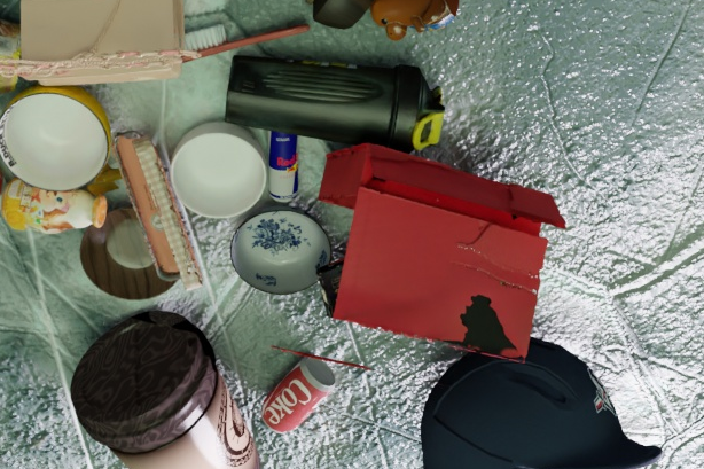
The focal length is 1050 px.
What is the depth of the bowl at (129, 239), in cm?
119.9
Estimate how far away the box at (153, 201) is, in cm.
113.2
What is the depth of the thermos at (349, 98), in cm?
108.0
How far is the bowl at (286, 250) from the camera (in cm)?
119.1
